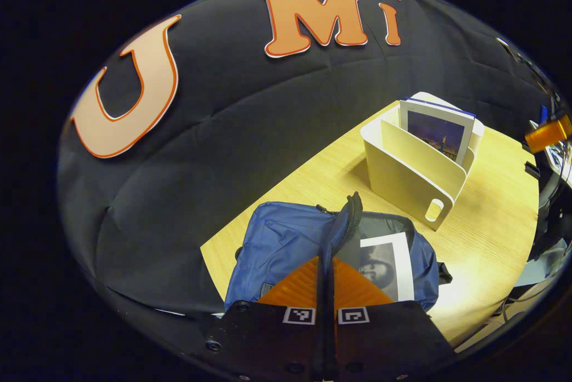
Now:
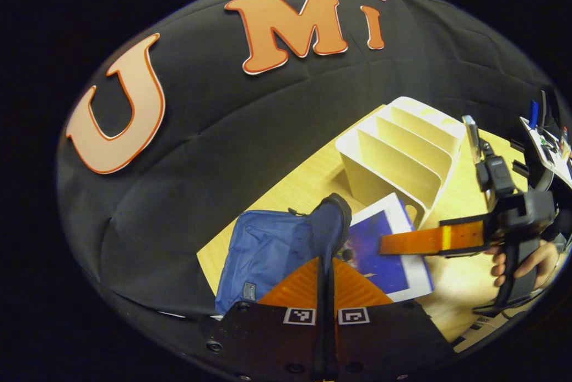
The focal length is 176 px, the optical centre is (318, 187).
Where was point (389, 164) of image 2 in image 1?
[412, 157]
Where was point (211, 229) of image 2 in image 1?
[218, 221]
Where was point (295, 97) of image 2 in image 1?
[314, 85]
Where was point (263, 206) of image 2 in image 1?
[279, 198]
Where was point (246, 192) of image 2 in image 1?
[257, 182]
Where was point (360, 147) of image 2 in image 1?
[383, 137]
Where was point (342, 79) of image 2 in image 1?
[361, 71]
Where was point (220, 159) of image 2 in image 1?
[232, 145]
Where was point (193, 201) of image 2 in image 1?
[200, 190]
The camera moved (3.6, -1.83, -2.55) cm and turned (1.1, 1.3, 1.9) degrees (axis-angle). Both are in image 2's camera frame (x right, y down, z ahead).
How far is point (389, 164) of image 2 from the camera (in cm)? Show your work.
In image 1: (412, 157)
Lens distortion: too large to triangulate
Depth ≈ 39.2 cm
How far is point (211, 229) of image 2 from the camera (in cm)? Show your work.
In image 1: (218, 221)
Lens distortion: too large to triangulate
Depth ≈ 51.0 cm
